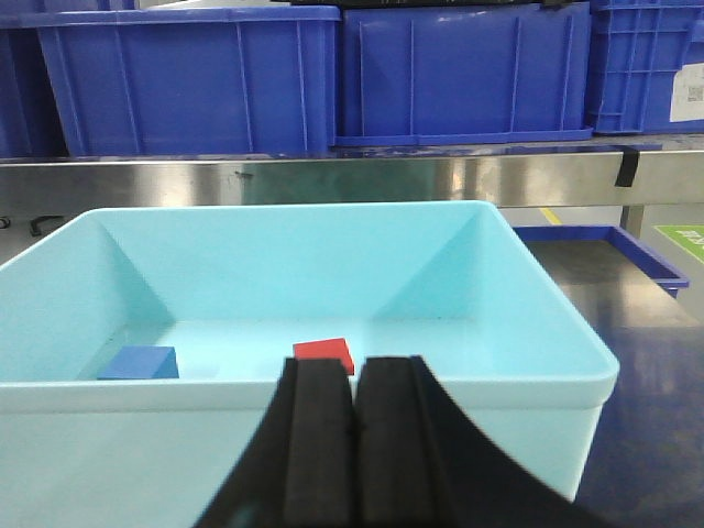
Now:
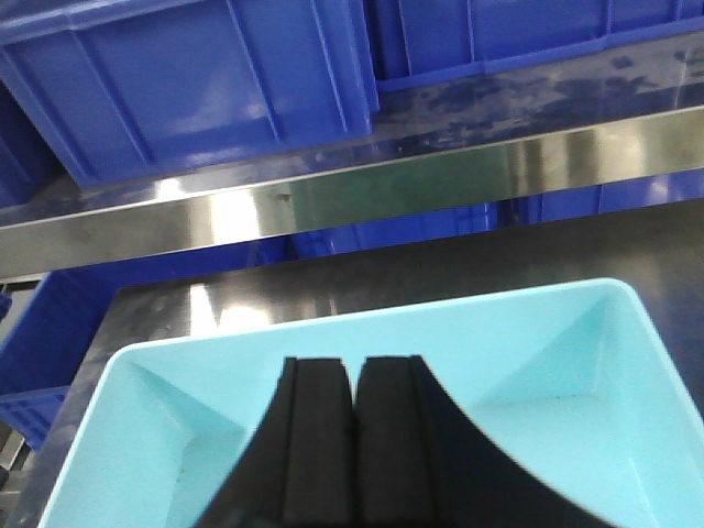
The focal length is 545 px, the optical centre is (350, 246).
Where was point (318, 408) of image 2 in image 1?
on the gripper
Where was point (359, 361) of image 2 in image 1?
[286, 246]
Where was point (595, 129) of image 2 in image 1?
[495, 165]
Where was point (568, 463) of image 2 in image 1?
[439, 349]
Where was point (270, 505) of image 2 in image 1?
on the gripper
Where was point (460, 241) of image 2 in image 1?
hidden
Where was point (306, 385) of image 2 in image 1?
on the gripper
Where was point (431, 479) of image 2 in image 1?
on the gripper
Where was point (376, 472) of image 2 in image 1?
on the gripper
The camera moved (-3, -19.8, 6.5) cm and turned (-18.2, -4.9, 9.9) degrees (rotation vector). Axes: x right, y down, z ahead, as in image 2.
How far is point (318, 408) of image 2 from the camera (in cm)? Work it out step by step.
Same point in image 1: it moves with the camera, so can't triangulate
Estimated depth ~ 9.3 cm
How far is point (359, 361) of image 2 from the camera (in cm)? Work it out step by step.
Same point in image 1: (286, 246)
Lens distortion: small
With the camera's turn undone = (286, 246) rotated by (18.2, 4.9, -9.9) degrees = (317, 76)
Disparity in y = 76 - 361 = -285 px
Pixels from centre = 76 - 246 = -170 px
Depth = (focal length * move down - pixels from centre * move ahead) / disparity = (545 * (-19.8) - (-170) * 6.5) / (-285) = (-10791 - (-1105)) / (-285) = -9686 / (-285) = 34.0 cm
